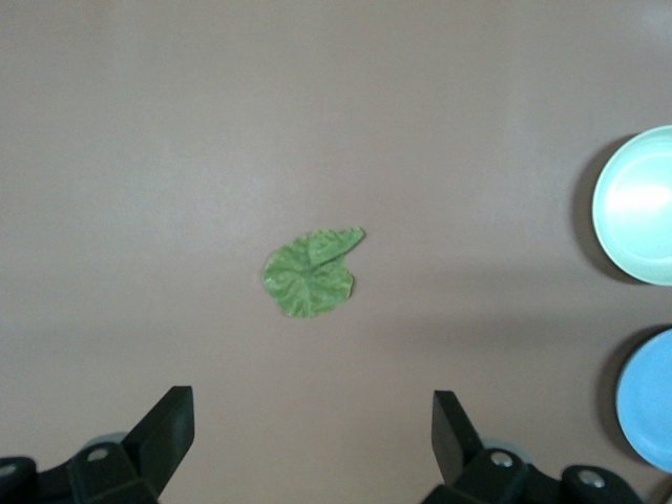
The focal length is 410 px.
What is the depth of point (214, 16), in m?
0.521
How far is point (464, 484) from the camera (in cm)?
9.4
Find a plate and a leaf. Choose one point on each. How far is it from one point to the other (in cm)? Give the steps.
Plate: pixel (633, 189), depth: about 51.7 cm
Leaf: pixel (309, 280), depth: about 53.3 cm
Difference across the image: about 43.3 cm
Depth difference = 53.3 - 51.7 = 1.6 cm
Distance = sqrt(difference across the image^2 + depth difference^2) = sqrt(43.3^2 + 1.6^2) = 43.3 cm
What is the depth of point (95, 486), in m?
0.094
